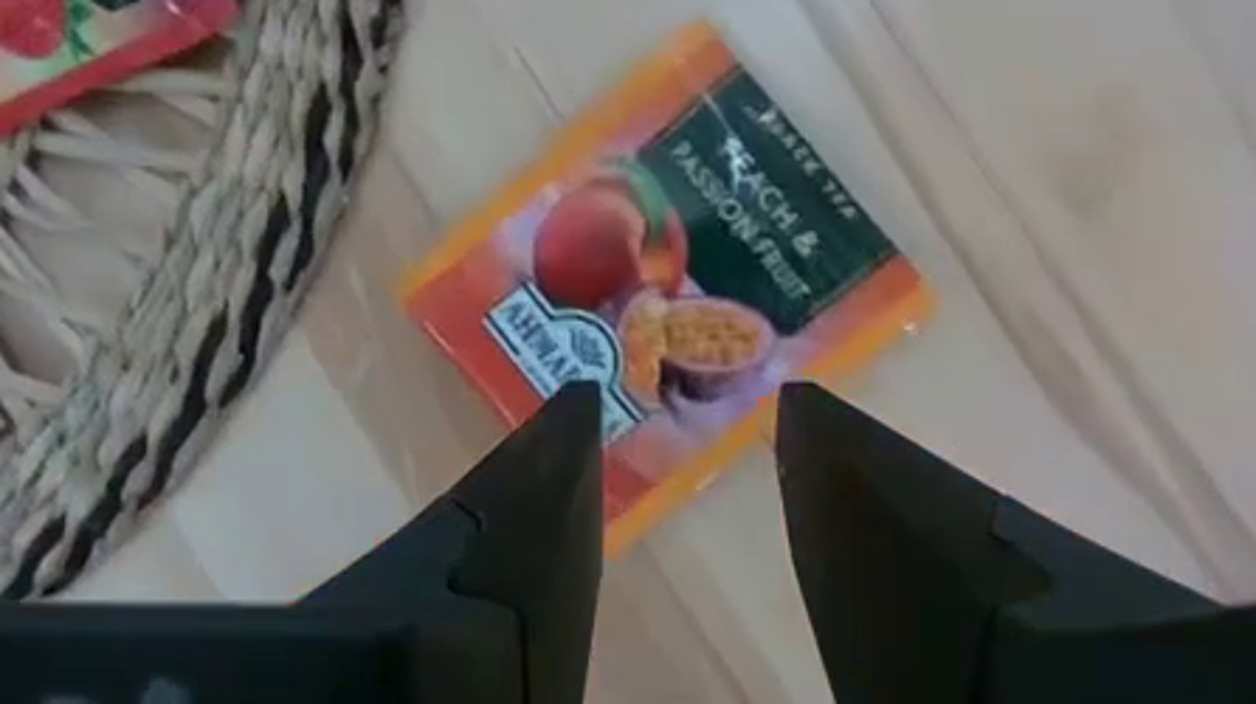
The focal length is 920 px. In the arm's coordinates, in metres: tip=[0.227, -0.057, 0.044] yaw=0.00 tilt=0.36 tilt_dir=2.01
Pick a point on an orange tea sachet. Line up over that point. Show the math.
Orange tea sachet: at (677, 268)
Spot straight below the gripper: (709, 351)
Offset right in the picture ~ -0.006 m
Offset up in the picture ~ 0.014 m
Picture right, in the arm's axes = (cos(yaw), sin(yaw)) = (cos(0.00), sin(0.00)) = (1.000, 0.000)
Picture up, in the arm's axes = (-sin(yaw), cos(yaw)) = (0.000, 1.000)
Move = offset right * picture right + offset up * picture up = -0.006 * (1.000, 0.000) + 0.014 * (0.000, 1.000) = (-0.006, 0.014) m
New position = tip + move = (0.227, -0.057) + (-0.006, 0.014) = (0.221, -0.043) m
Distance to move = sqrt((-0.006)**2 + 0.014**2) = 0.015 m
Lined up to begin with (within 0.02 m)? 0.015 < 0.02, so yes
